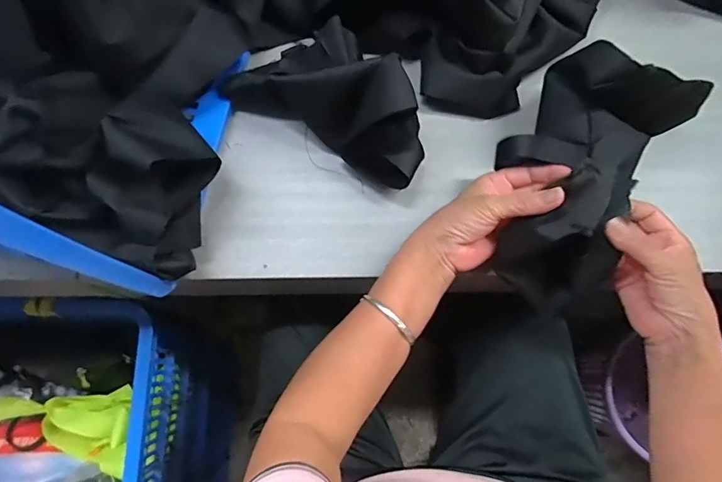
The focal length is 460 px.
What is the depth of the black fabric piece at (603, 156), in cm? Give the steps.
Edges: (663, 68), (535, 309)
Physical size ≈ 25.2 cm
Size in pixels = √((663 - 535)² + (309 - 68)²) = 273 px
Depth = focal length × physical size / size in pixels = 460 × 25.2 / 273 = 42.5 cm
